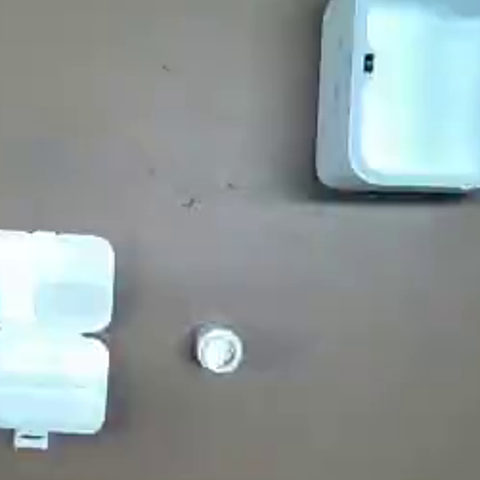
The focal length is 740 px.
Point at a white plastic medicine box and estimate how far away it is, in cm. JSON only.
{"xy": [41, 283], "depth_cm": 57.1}
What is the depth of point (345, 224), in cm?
57.5
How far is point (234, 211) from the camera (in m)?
0.576
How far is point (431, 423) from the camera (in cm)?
59.5
